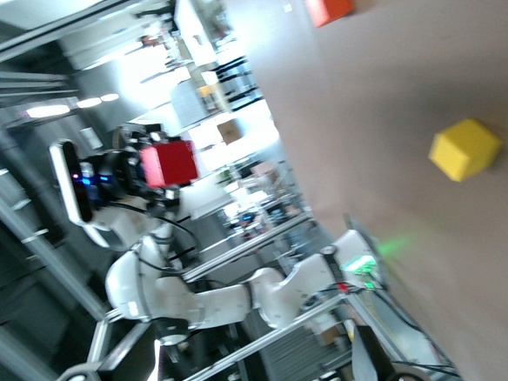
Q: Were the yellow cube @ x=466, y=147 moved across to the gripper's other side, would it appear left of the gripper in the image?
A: yes
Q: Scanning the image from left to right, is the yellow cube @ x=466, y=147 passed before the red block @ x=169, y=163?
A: no
